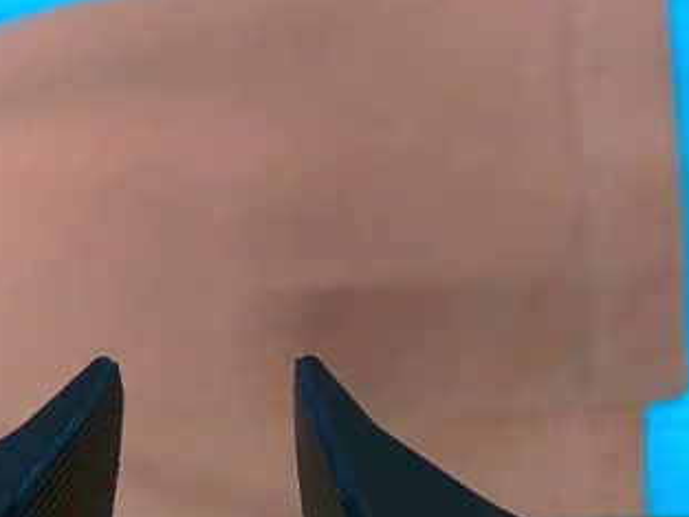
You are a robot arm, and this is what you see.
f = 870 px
does the camera sit more than 30 cm from the point at (558, 456)
A: Yes
B: No
B
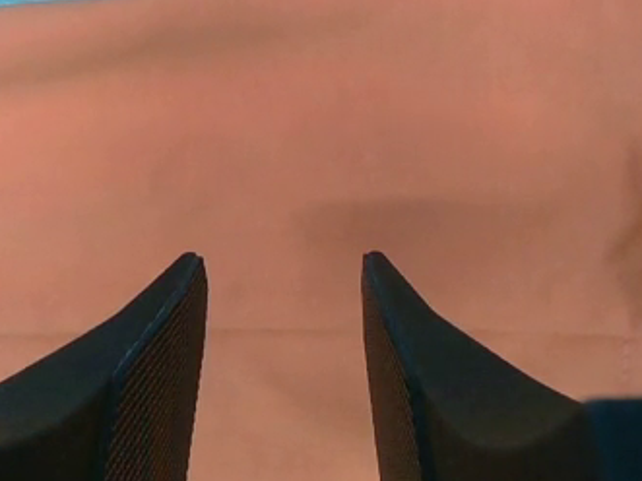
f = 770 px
does the camera sit more than 10 cm from the point at (70, 324)
A: Yes
B: No
A
